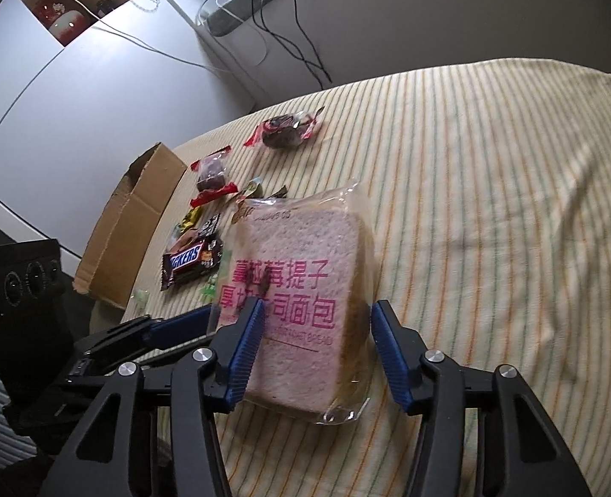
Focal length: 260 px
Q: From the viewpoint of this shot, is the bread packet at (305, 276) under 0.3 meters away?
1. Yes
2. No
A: 1
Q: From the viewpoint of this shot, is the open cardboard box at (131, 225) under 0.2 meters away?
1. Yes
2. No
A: 2
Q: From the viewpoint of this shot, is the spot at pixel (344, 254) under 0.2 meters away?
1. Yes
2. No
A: 1
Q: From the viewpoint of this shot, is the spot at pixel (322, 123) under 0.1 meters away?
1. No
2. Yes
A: 1
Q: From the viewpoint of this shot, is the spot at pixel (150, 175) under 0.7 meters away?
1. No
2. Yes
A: 2
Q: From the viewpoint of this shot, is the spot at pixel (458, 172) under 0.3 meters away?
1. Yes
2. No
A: 1
